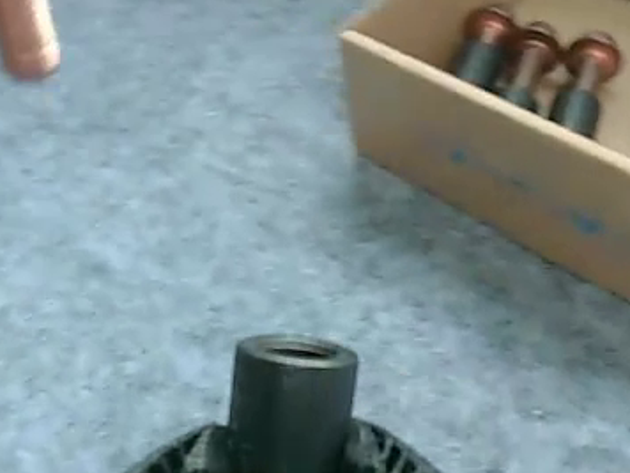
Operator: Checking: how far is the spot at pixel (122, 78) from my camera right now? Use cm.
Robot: 33.1 centimeters
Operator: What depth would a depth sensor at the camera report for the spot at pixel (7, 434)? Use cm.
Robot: 23.4 centimeters
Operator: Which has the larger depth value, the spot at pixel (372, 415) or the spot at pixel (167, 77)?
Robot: The spot at pixel (167, 77)
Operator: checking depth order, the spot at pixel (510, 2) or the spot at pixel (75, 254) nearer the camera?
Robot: The spot at pixel (75, 254)
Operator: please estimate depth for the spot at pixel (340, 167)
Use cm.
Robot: 28.8 centimeters
